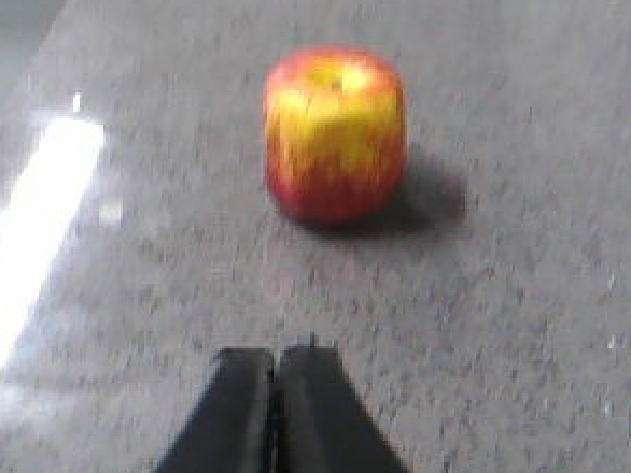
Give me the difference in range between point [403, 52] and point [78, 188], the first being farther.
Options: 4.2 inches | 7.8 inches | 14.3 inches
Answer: 4.2 inches
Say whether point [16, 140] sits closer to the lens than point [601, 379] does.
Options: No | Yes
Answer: No
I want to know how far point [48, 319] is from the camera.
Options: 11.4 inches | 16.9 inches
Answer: 16.9 inches
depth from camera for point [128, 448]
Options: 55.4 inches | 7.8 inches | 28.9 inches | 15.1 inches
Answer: 15.1 inches
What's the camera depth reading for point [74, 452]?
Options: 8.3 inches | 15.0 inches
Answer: 15.0 inches
